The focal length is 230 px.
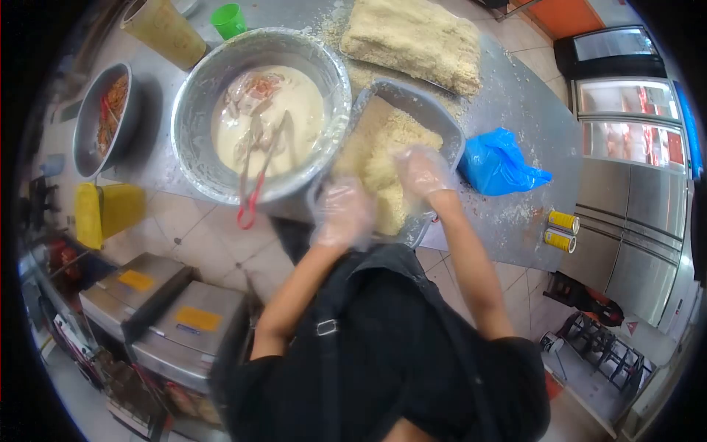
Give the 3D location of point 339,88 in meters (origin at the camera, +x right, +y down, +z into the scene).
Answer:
(-0.050, -0.276, 0.380)

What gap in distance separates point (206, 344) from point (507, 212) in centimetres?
135.4

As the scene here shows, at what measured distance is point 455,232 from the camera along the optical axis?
1.134ft

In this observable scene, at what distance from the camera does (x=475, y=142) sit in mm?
531

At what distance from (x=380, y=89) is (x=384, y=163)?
16.6cm

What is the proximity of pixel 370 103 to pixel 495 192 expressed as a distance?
394 millimetres

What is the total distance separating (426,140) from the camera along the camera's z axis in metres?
0.51

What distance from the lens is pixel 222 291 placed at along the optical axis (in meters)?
1.19

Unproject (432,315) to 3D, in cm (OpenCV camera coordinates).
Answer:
(8.7, 11.0, 26.8)

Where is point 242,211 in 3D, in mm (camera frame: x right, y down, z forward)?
(-212, -32, 351)

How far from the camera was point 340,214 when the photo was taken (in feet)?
1.21

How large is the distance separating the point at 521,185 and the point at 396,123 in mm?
357

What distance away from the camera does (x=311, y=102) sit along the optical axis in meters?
0.46

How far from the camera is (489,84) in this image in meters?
0.55

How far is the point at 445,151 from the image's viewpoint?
49.9 centimetres

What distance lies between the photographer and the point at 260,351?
0.28 meters

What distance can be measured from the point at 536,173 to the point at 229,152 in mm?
798

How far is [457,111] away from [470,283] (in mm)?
478
